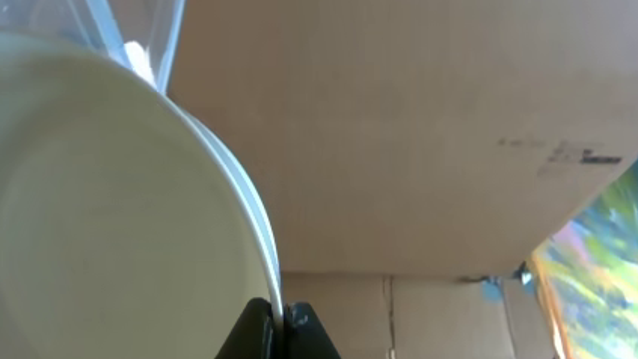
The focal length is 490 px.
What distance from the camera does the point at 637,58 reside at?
2.035 ft

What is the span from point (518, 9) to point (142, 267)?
0.54m

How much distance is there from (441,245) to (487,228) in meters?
0.13

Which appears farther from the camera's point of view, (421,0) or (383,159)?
(383,159)

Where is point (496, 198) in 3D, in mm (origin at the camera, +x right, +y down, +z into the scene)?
(338, 35, 969)

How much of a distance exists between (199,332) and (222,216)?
1.31 inches

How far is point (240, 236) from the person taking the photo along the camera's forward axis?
128mm

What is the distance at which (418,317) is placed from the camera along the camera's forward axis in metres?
1.38

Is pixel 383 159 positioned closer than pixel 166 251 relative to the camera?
No

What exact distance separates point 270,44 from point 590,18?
0.37m

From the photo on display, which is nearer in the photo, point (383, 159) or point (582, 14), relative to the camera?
point (582, 14)

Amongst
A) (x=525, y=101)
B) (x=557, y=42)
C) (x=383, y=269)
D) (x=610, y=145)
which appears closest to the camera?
(x=557, y=42)

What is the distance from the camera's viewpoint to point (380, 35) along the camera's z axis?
1.944 ft

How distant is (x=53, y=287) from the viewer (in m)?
0.14

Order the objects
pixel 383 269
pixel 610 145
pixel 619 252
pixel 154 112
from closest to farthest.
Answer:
pixel 154 112 → pixel 610 145 → pixel 383 269 → pixel 619 252

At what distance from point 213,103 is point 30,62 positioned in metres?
0.64

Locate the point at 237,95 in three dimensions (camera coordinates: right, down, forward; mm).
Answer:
(-120, -123, 708)

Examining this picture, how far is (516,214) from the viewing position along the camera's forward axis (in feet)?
3.41

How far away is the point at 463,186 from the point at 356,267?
51.4 centimetres

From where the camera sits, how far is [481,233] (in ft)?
3.69

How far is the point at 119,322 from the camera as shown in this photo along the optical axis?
0.14m

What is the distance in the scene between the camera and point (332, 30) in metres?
0.59

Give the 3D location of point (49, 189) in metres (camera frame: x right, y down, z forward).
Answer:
(-0.074, 0.003, 0.129)
